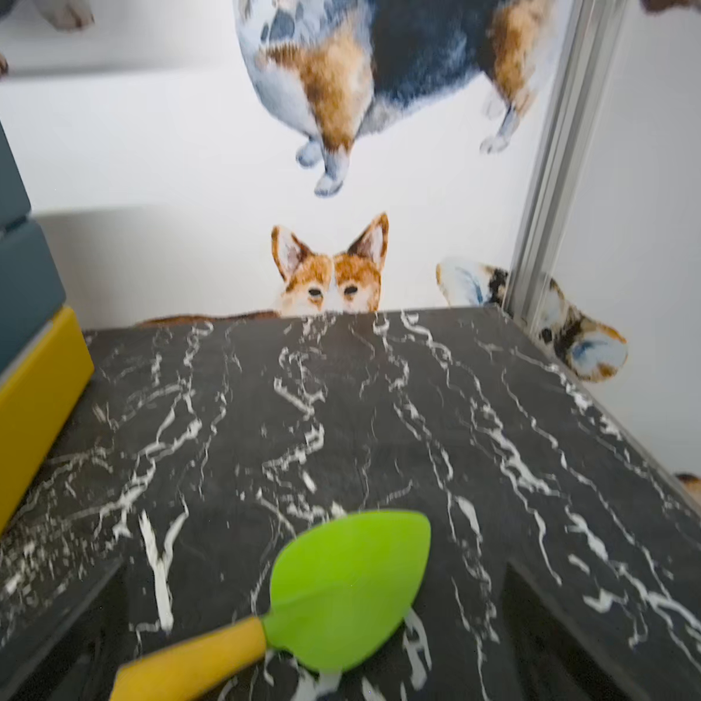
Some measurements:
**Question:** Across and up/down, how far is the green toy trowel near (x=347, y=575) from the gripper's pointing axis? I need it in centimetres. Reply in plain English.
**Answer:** Aligning the claw with the green toy trowel near (x=347, y=575) in the tool frame takes 1.6 cm to the right and 12.0 cm down.

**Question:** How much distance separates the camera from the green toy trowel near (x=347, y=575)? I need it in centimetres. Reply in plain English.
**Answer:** The green toy trowel near (x=347, y=575) lies at roughly 22.7 cm from the camera.

